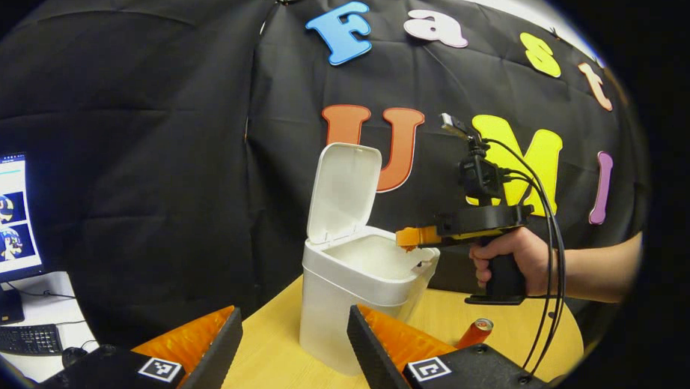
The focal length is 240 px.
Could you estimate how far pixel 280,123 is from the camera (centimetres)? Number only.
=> 74.6
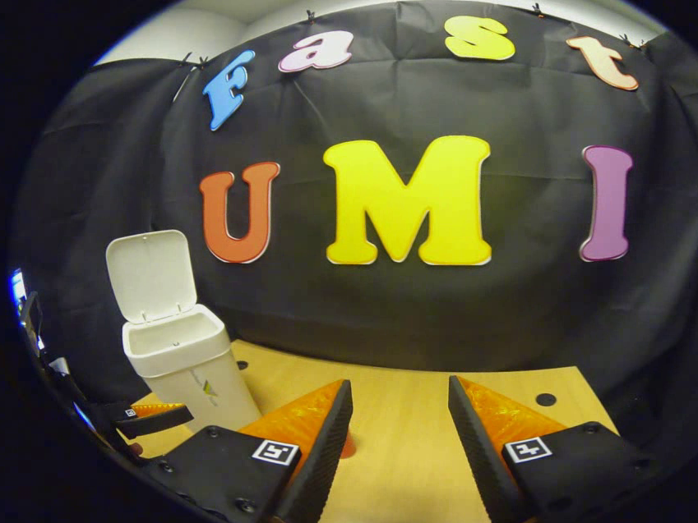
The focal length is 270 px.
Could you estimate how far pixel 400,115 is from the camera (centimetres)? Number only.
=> 50.6
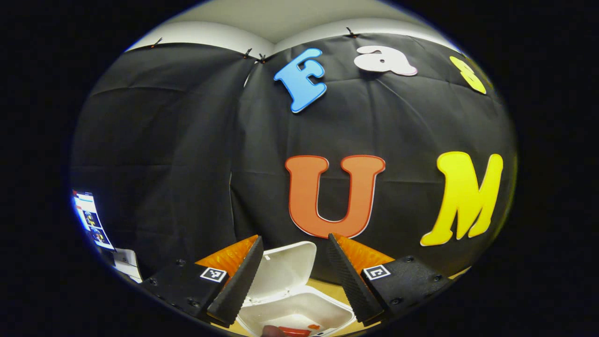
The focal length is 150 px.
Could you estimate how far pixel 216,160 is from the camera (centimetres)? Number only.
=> 55.6
